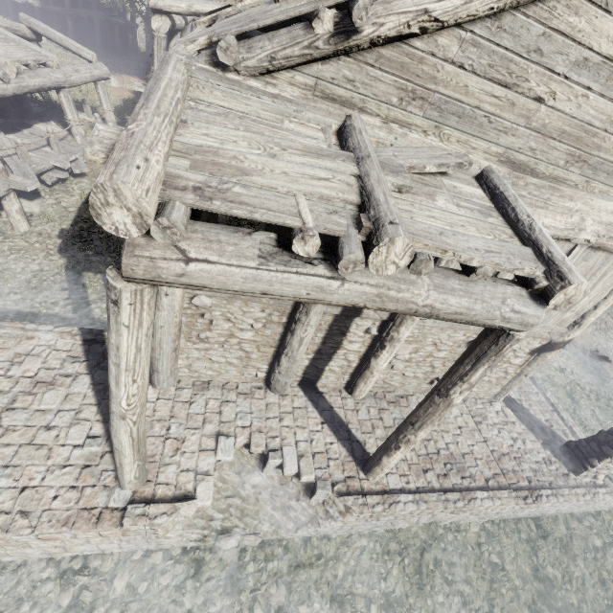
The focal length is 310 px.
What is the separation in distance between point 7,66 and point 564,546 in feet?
64.6

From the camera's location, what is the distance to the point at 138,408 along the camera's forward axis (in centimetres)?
391

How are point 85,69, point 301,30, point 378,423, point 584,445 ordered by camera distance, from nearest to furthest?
point 301,30 < point 378,423 < point 584,445 < point 85,69

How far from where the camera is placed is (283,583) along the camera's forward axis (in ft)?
19.2

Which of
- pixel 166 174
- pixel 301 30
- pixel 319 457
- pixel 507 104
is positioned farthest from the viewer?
pixel 319 457

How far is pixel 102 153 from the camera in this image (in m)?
2.49

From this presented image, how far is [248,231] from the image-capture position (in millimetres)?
2777

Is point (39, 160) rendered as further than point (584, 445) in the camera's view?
Yes

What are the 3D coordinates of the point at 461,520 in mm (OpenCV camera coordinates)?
(3649, 5050, 7230)

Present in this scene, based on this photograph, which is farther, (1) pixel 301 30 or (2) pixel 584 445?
(2) pixel 584 445

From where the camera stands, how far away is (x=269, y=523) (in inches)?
251

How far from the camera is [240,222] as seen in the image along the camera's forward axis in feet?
43.6

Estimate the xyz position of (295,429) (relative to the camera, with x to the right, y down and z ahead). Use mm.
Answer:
(-249, 2784, 6934)

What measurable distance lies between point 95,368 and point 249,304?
384 centimetres

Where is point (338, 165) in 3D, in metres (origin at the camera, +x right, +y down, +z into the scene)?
(0.34, -1.51, 3.28)

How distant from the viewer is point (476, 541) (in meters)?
7.27

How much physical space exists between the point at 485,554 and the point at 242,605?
5.55 metres

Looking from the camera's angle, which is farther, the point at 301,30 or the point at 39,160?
the point at 39,160

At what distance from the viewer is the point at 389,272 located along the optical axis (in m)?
2.96

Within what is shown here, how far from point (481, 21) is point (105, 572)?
9802 mm

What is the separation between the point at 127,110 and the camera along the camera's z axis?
16.0 metres

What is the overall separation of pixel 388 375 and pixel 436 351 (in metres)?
1.36

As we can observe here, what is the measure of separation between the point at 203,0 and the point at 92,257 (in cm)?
883
